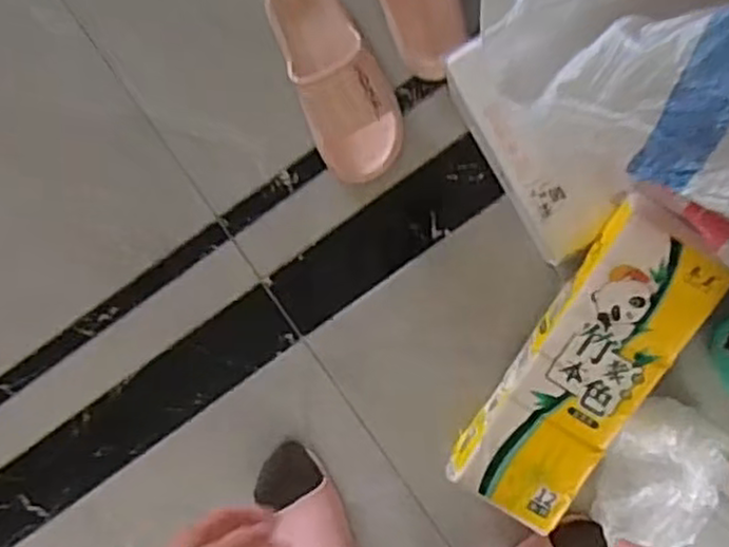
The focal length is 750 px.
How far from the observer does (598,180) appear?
2.720ft

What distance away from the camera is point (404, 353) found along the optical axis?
0.95m

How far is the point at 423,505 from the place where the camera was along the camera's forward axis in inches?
37.61

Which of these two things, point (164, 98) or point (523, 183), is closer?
point (523, 183)

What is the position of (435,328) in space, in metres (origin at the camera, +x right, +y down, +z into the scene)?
(0.088, 0.068, 0.944)

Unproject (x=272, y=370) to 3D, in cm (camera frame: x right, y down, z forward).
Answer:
(-11.5, 12.0, 95.7)

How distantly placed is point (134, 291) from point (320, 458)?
0.31 meters

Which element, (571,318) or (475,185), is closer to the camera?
(571,318)

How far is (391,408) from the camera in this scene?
960 mm

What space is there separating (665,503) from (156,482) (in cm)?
60.8

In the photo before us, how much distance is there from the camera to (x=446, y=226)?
0.92 metres

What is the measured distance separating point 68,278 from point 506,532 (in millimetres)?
925

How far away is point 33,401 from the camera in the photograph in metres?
0.98

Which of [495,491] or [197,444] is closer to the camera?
[495,491]

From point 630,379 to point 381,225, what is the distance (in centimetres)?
33.8

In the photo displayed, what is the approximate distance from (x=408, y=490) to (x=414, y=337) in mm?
190

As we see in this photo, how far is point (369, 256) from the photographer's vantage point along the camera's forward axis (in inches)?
36.94

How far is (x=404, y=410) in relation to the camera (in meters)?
0.96

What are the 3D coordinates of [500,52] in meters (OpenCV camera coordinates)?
(0.118, -0.192, 0.638)

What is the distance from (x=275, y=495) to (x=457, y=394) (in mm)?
249

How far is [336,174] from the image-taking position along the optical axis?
2.991 ft
